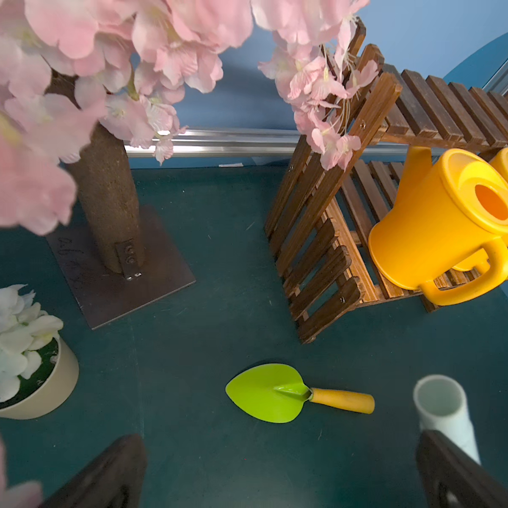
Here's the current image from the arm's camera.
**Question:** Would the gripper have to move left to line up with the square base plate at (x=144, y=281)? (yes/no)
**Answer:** Yes.

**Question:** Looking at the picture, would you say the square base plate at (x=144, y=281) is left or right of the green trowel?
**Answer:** Left.

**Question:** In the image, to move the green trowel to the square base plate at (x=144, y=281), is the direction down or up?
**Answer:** Up.

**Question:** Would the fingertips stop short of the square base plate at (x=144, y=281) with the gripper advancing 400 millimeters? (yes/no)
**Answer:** No.

